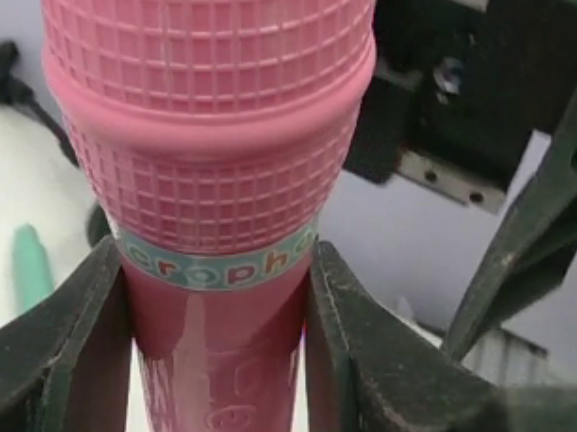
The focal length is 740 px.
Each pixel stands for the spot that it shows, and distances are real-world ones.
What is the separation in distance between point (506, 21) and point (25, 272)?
55.1cm

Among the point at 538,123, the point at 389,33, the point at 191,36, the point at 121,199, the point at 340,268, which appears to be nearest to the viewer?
the point at 191,36

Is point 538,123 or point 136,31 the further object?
point 538,123

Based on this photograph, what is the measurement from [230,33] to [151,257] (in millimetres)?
43

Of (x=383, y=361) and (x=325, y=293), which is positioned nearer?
(x=383, y=361)

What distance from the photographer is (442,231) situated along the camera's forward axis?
810mm

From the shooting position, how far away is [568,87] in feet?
0.830

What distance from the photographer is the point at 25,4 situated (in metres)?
0.847

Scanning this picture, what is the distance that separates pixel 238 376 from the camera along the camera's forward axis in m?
0.134

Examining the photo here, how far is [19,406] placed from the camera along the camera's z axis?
0.230 ft

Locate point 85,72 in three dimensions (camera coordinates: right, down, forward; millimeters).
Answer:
(-24, -17, 87)

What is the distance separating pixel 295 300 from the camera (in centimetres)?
12.8

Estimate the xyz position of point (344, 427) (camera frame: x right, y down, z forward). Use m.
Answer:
(0.006, 0.022, 0.079)

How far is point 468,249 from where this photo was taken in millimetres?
814

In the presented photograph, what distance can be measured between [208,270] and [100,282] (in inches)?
0.76

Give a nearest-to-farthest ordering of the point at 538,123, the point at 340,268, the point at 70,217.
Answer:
the point at 340,268 → the point at 538,123 → the point at 70,217

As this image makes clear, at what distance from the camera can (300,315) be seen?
0.136 m

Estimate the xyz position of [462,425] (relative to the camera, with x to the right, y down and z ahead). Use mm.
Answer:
(10, 12, 42)

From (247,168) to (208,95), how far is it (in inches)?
0.50

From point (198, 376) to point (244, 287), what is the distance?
0.026 meters

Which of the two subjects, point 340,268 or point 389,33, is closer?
point 340,268

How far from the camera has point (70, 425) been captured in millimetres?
84

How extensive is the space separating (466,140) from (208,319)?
198mm
